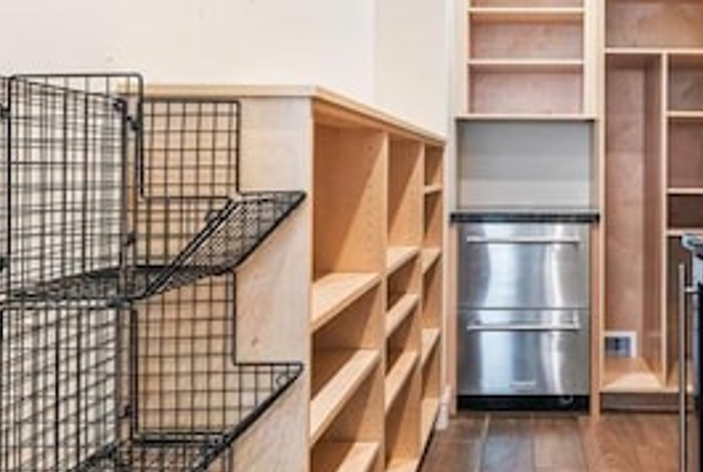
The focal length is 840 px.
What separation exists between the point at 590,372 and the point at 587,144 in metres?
1.22

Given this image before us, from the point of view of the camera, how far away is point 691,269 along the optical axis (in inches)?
101

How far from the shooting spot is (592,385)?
3884 millimetres

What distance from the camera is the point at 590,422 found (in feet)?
12.5

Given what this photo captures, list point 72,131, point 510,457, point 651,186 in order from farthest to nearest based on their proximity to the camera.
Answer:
point 651,186
point 510,457
point 72,131

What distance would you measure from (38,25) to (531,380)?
3.09m

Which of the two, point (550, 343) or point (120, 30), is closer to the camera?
point (120, 30)

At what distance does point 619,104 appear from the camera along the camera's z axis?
14.2 feet

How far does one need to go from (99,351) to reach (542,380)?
2.80 metres

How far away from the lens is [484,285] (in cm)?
391

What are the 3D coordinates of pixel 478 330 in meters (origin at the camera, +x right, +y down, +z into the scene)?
(0.61, 0.44, 3.94)

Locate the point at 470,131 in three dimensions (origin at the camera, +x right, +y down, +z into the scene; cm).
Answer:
(64, -56, 443)

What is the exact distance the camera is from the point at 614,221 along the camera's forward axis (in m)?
4.35

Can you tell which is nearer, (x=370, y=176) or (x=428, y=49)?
(x=370, y=176)

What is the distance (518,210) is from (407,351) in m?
1.17

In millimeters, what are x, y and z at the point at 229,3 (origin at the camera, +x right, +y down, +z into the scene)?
(-274, -543, 2009)

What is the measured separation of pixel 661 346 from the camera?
160 inches

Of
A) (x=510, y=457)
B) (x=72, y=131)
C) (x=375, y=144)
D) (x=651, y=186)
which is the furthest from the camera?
(x=651, y=186)

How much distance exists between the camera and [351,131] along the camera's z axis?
2.31m

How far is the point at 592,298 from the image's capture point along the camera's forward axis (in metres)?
3.83

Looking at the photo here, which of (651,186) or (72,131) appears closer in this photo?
(72,131)

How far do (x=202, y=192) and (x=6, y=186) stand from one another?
361 mm

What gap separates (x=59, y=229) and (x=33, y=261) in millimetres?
73
